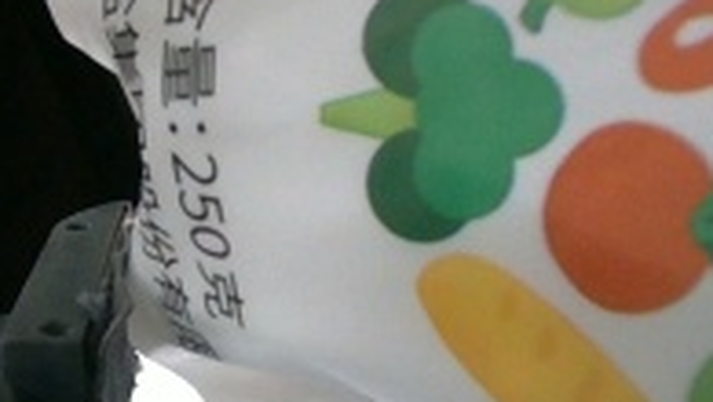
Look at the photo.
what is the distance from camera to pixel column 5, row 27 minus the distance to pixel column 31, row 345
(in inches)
~42.2 inches

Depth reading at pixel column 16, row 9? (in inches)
~45.8 inches

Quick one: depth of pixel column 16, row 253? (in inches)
~45.9 inches

